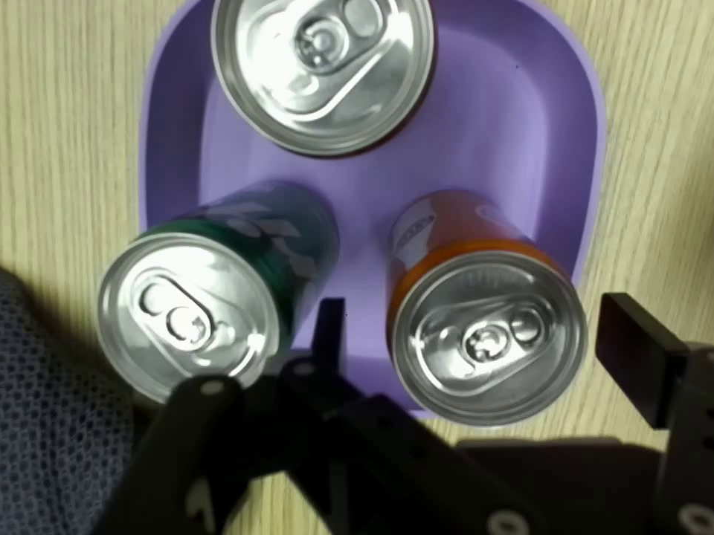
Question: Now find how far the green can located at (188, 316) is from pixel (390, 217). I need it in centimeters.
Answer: 12.2 cm.

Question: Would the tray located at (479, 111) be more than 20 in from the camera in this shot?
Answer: No.

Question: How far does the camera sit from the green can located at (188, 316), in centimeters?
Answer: 14.8 cm.

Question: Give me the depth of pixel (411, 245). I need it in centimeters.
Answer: 17.9 cm.

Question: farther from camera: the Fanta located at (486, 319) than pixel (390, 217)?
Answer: No.

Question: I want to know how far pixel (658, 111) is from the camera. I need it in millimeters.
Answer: 228 mm.

